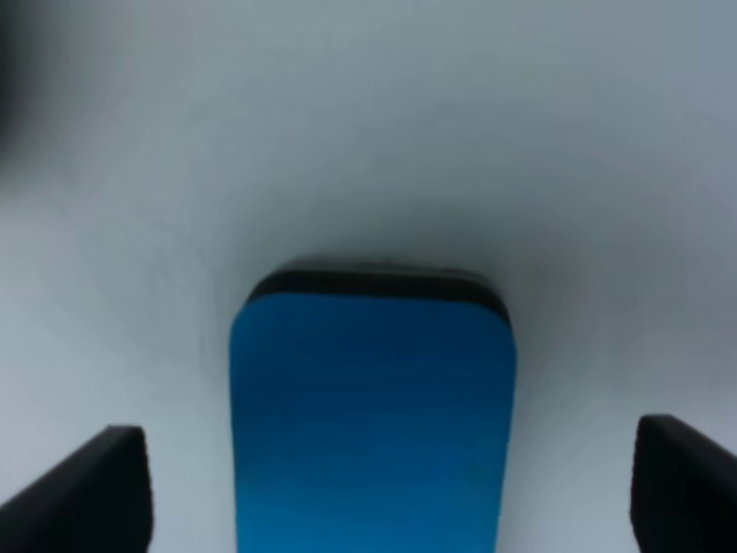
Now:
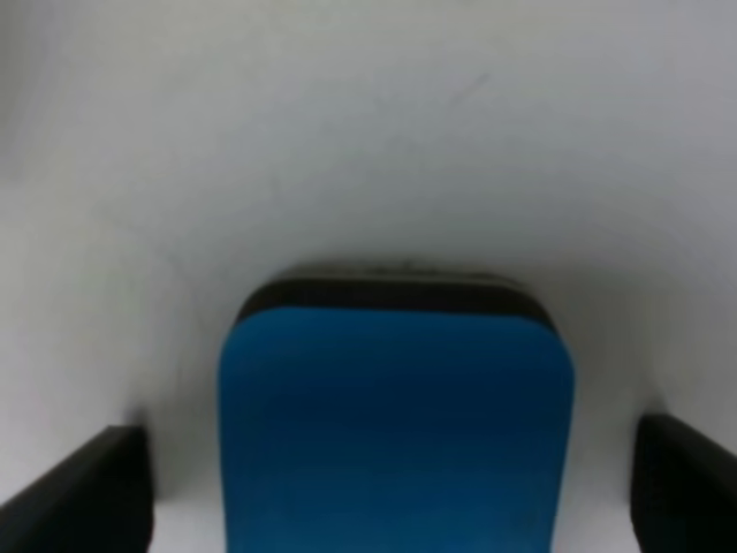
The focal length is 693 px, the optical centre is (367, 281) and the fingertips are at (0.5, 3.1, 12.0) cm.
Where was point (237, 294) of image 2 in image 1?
[248, 282]
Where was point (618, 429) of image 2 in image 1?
[559, 395]
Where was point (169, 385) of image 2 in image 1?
[194, 355]
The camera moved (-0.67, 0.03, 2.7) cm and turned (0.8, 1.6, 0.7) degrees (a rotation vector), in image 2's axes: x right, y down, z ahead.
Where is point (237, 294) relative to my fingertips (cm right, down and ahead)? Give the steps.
In image 1: (248, 282)
Lens distortion: small
Corrected for the turn = (248, 282) rotated by (-0.8, -1.6, -0.7) degrees = (228, 293)
Parallax in x = 228 - 237 = -9 px, too small to triangulate
Depth by eye ≈ 11.4 cm
Right of the camera = (x - centre x) · depth / focal length = (237 - 367) · 11.4 / 693 = -2.1 cm
Down from the camera = (y - centre y) · depth / focal length = (294 - 281) · 11.4 / 693 = 0.2 cm
Offset = (right, down, depth) - fingertips = (-2.1, 0.2, 11.4) - (0.5, 3.1, 12.0) = (-2.6, -2.9, -0.6) cm
Would the fingertips close on that exact spot? no
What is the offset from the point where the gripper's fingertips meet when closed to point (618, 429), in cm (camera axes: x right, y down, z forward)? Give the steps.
In image 1: (559, 395)
Lens distortion: small
Corrected for the turn = (559, 395) rotated by (-0.8, -1.6, -0.7) degrees = (540, 402)
Parallax in x = 540 - 618 = -78 px
Pixels from centre = 540 - 367 = 173 px
Depth = (focal length · move right - pixels from centre · move ahead) / parallax = (693 · (-0.67) - 173 · 2.7) / (-78) = (-464.31 - 467.1) / (-78) = -931.41 / (-78) = 11.9 cm
Right of the camera = (x - centre x) · depth / focal length = (618 - 367) · 11.9 / 693 = 4.3 cm
Down from the camera = (y - centre y) · depth / focal length = (429 - 281) · 11.9 / 693 = 2.5 cm
Offset = (right, down, depth) - fingertips = (4.3, 2.5, 11.9) - (0.5, 3.1, 12.0) = (3.8, -0.6, -0.1) cm
Would the fingertips close on that exact spot? maybe
